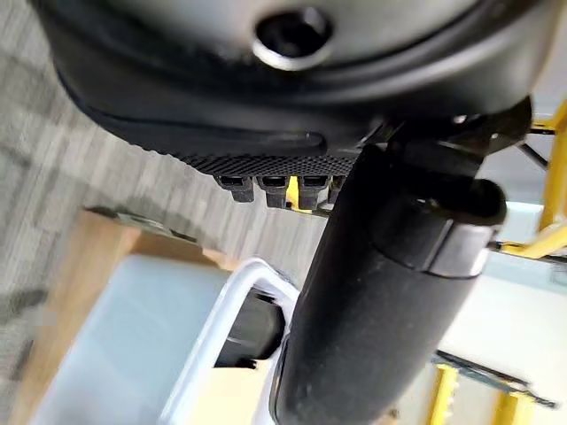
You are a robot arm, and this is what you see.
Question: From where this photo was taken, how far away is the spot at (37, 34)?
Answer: around 0.461 m

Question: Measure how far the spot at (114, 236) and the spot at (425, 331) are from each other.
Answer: around 0.605 m

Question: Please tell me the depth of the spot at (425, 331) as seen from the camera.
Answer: around 0.070 m

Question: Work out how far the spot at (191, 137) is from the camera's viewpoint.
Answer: around 0.062 m

